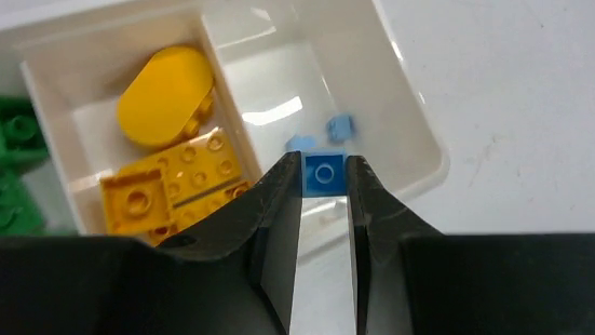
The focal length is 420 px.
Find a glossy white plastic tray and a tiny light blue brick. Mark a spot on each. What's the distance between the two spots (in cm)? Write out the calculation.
Glossy white plastic tray: pixel (294, 36), depth ≈ 30.4 cm
Tiny light blue brick: pixel (322, 166), depth ≈ 14.6 cm
Offset across the image ≈ 8.2 cm
Depth offset = 30.4 - 14.6 = 15.8 cm
Straight-line distance = √(offset across the image² + depth offset²) = √(8.2² + 15.8²) = 17.8 cm
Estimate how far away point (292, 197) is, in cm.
10.9
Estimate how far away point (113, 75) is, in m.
0.249
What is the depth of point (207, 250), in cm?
6.8
